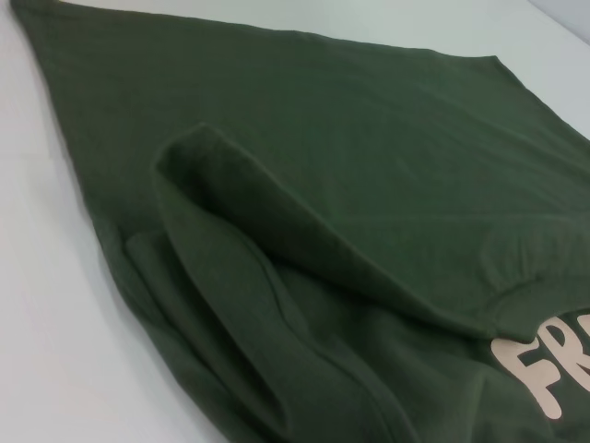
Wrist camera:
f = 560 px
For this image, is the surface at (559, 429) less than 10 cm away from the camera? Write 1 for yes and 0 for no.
0
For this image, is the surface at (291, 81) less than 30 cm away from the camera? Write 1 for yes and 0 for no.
0
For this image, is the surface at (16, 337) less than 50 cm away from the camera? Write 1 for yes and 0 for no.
1
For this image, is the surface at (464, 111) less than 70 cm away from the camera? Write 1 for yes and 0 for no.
1
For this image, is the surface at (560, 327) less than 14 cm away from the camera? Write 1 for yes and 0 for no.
0
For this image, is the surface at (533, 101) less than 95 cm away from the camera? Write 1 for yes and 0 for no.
1
